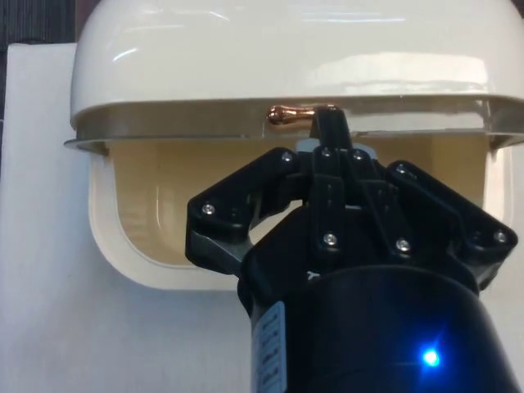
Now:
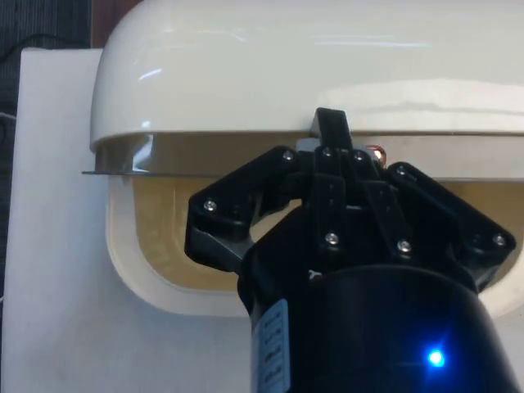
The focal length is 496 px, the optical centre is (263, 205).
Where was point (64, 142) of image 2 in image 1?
[50, 131]
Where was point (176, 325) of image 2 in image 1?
[161, 303]
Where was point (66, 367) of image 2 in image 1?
[57, 346]
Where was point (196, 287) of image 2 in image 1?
[174, 257]
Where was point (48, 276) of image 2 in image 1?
[38, 260]
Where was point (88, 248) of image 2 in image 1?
[75, 232]
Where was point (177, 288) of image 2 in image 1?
[156, 258]
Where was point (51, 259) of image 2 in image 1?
[40, 243]
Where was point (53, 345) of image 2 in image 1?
[44, 325]
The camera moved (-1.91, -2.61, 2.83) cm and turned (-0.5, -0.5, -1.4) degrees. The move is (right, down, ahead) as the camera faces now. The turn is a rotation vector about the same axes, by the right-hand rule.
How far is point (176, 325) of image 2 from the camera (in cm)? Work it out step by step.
Same point in image 1: (161, 303)
Lens distortion: small
Corrected for the turn = (161, 303) rotated by (0.5, 0.5, 1.4) degrees = (163, 296)
Disparity in y = 296 - 325 = -29 px
Pixels from centre = 296 - 205 = 91 px
Depth = (focal length × move down - pixels from centre × move ahead) / disparity = (496 × (-2.61) - 91 × 2.83) / (-29) = (-1294.56 - 257.53) / (-29) = -1552.09 / (-29) = 53.5 cm
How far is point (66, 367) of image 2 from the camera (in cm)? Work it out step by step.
Same point in image 1: (57, 346)
Lens distortion: small
Corrected for the turn = (57, 346) rotated by (0.5, 0.5, 1.4) degrees = (59, 336)
Disparity in y = 336 - 367 = -31 px
Pixels from centre = 336 - 205 = 131 px
Depth = (focal length × move down - pixels from centre × move ahead) / disparity = (496 × (-2.61) - 131 × 2.83) / (-31) = (-1294.56 - 370.73) / (-31) = -1665.29 / (-31) = 53.7 cm
